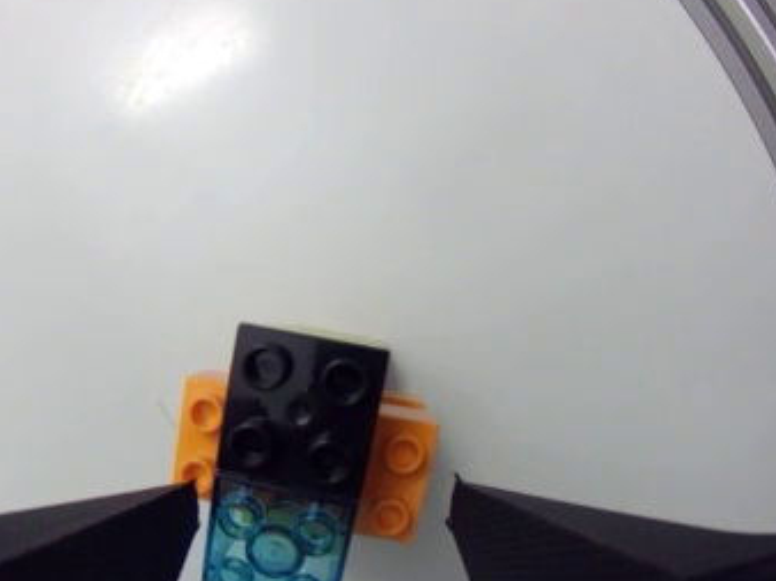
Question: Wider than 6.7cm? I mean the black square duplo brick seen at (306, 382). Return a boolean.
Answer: False

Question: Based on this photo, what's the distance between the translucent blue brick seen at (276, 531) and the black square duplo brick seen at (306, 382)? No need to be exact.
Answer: Roughly 3cm.

